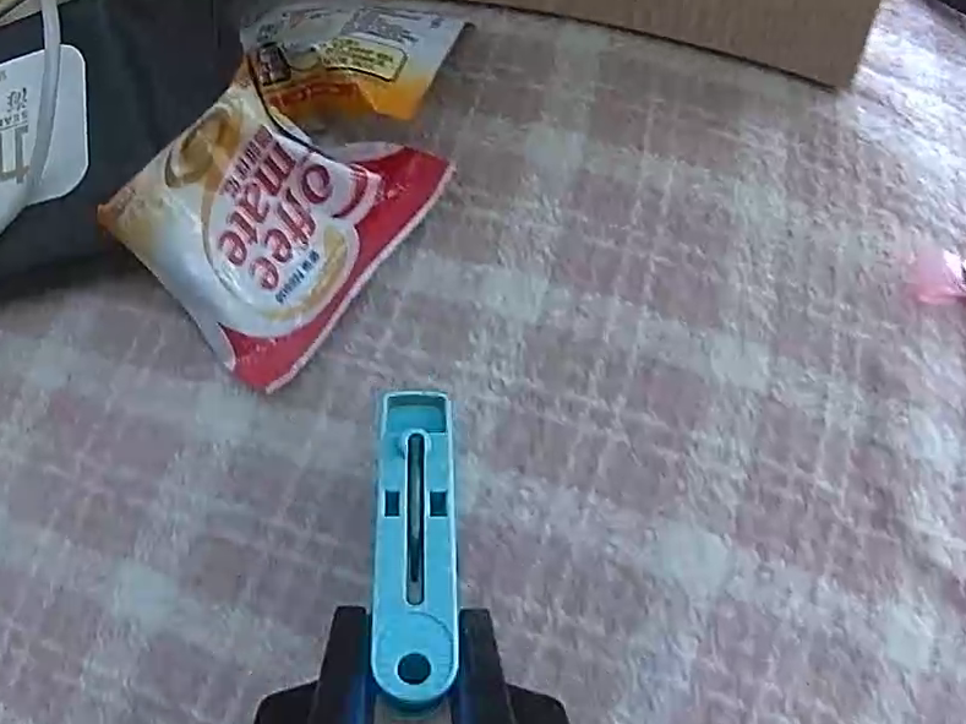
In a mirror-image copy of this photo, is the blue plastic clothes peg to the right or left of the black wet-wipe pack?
left

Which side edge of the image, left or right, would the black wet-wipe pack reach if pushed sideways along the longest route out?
right

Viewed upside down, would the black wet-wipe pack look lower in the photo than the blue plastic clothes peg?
yes

